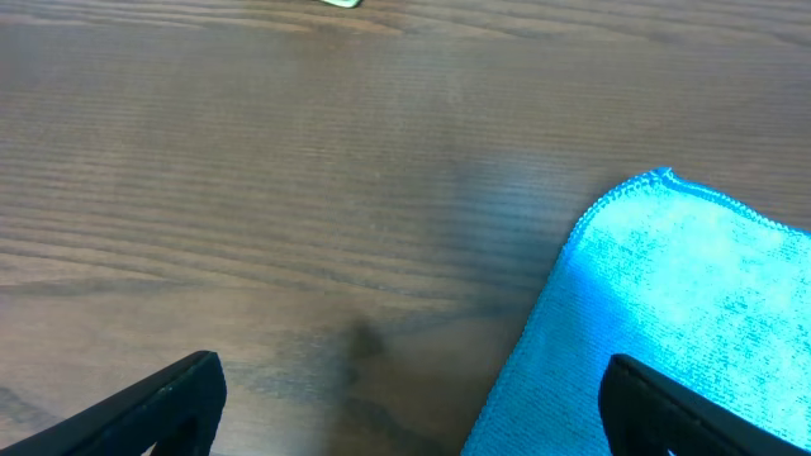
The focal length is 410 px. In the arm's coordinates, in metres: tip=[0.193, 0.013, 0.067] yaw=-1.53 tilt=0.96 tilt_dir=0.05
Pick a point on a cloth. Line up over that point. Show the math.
Cloth: at (677, 290)
Spot straight below the gripper: (409, 408)
Error right in the image ≈ 0.118 m
Error up in the image ≈ 0.047 m
Image right, in the arm's axes = (cos(yaw), sin(yaw)) = (cos(-1.53), sin(-1.53)) = (0.041, -0.999)
Image up, in the arm's axes = (-sin(yaw), cos(yaw)) = (0.999, 0.041)
Move = error right × image right + error up × image up = 0.118 × (0.041, -0.999) + 0.047 × (0.999, 0.041) = (0.052, -0.116) m
New position = tip + move = (0.193, 0.013) + (0.052, -0.116) = (0.245, -0.103) m
Distance to move = √(0.052² + (-0.116)²) = 0.127 m
Lined up already (within 0.02 m)? 0.127 ≥ 0.02, so no
